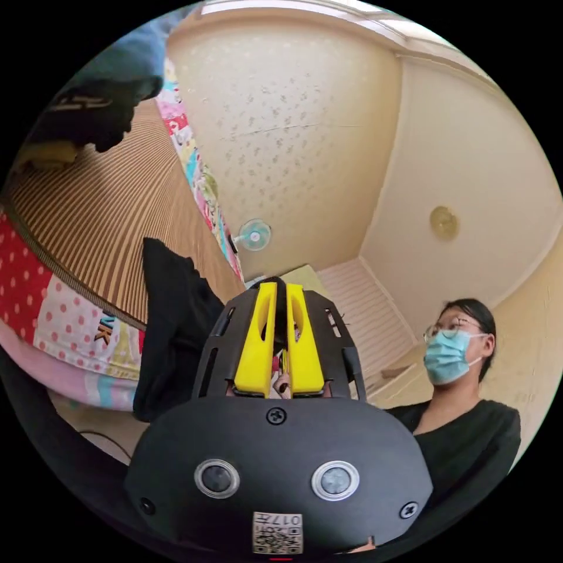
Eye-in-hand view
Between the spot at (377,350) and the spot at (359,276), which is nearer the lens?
spot at (377,350)
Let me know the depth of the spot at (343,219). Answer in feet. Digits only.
9.5
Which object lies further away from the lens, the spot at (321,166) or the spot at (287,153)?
spot at (321,166)
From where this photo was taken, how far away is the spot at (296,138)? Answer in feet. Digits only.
5.0
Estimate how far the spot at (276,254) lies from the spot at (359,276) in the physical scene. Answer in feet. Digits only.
7.3
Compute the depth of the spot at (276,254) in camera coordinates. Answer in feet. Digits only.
9.9
